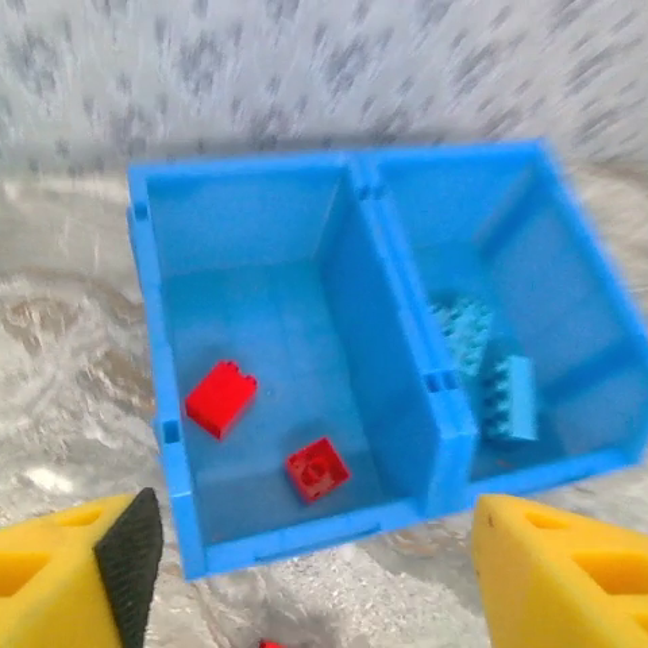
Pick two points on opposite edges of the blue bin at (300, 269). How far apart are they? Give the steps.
Real size: about 23.9 cm
Edges: (361, 153), (437, 516)
Apparent size = sqrt((437 - 361)^2 + (516 - 153)^2) = 371 px
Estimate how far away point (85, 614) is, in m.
0.07
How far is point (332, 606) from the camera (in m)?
0.34
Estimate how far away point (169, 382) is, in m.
0.27
